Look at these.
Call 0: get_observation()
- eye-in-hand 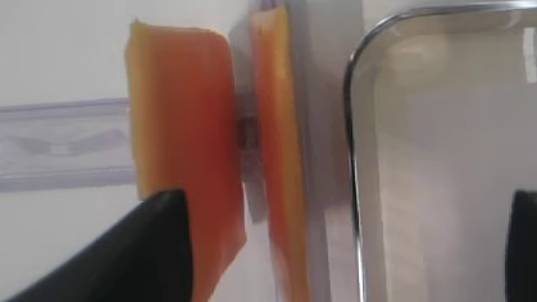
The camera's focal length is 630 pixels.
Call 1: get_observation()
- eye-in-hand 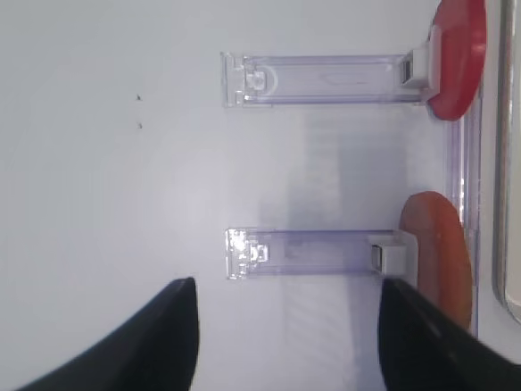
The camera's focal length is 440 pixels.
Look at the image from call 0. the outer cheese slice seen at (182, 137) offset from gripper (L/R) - left 4.5 centimeters
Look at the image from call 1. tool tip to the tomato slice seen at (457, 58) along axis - 16.6 centimeters
